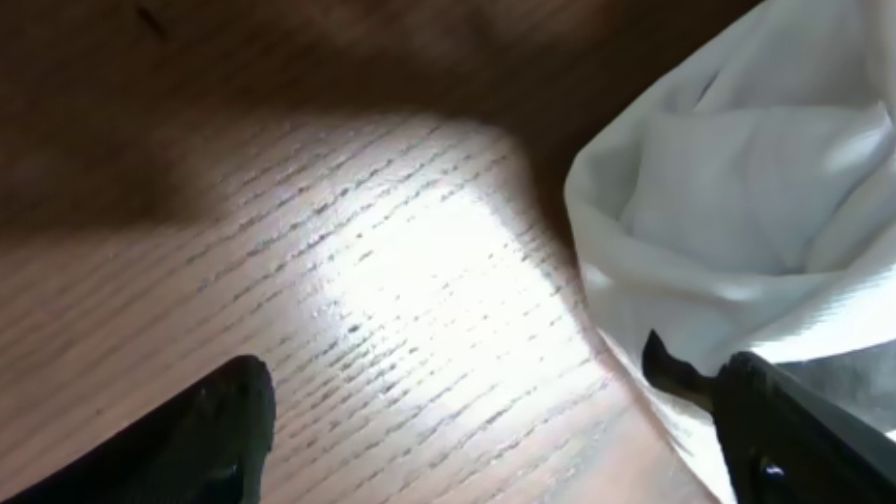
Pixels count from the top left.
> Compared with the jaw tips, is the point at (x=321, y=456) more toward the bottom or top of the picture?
bottom
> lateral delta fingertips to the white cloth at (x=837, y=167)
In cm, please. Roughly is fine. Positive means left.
-6
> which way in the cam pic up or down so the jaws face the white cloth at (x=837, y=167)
up
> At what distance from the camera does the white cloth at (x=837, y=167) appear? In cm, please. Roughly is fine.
11
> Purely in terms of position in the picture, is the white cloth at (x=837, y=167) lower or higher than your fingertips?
higher
